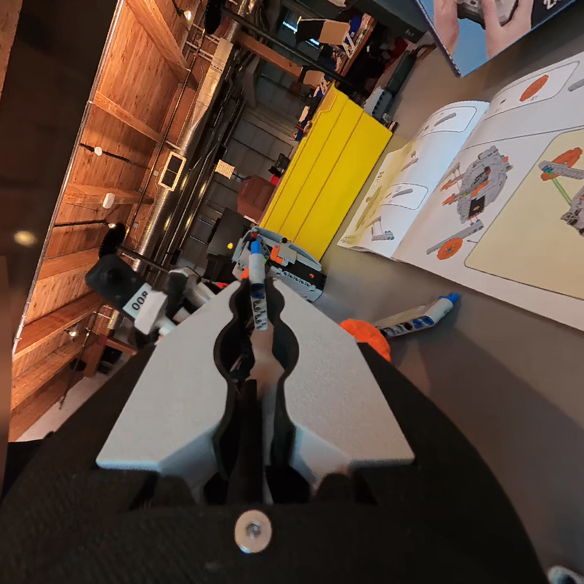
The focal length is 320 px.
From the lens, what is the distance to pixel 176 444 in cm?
6.3

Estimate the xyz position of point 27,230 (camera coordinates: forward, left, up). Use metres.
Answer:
(2.681, 2.389, 0.543)

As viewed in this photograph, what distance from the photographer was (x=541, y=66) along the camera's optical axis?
0.727 ft

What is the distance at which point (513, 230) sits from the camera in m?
0.167

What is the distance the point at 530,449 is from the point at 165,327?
0.749 feet

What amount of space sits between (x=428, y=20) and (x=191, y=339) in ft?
0.959

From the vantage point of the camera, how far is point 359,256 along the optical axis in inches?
13.90

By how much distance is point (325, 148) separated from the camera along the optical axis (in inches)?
17.75

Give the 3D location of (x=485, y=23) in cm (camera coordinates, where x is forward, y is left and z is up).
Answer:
(22.2, -11.7, 16.5)

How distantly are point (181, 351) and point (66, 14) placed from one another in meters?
3.449

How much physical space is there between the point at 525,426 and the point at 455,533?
83mm

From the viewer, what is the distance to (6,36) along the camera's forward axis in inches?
88.95

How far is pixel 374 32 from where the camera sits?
282.9 cm

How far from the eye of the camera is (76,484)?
0.055 m

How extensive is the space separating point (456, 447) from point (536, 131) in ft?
0.610

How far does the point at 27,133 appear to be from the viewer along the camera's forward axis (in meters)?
2.468

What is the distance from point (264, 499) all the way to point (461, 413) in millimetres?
202

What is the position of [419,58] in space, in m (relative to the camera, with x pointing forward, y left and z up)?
(0.526, -0.186, 0.348)
